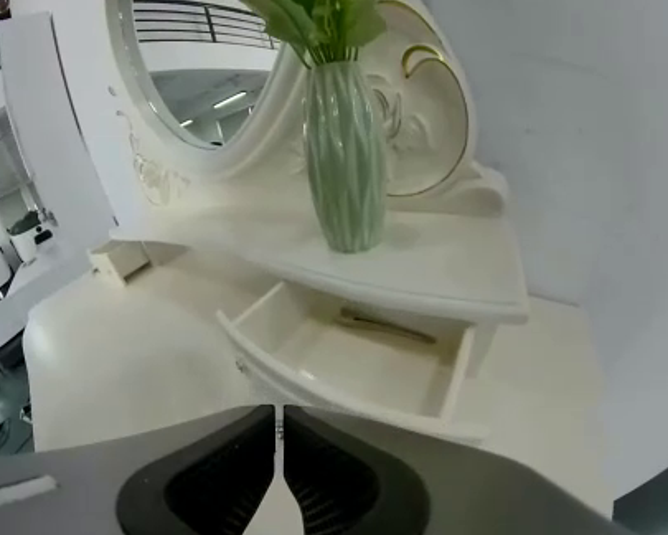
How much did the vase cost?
Can't tell from the photo.
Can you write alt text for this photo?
A gripper in front of a white dressing table with an open drawer, an oval mirror and a green vase of leaves.
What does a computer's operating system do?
It manages the computer's hardware and lets other programs run.
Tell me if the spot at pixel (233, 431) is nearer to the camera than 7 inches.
Yes.
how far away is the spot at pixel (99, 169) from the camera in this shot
~27.7 inches.
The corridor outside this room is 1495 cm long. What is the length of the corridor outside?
1495 cm
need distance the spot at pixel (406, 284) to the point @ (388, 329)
~3.4 inches.
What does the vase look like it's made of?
It seems to be made of glazed ceramic or glass.
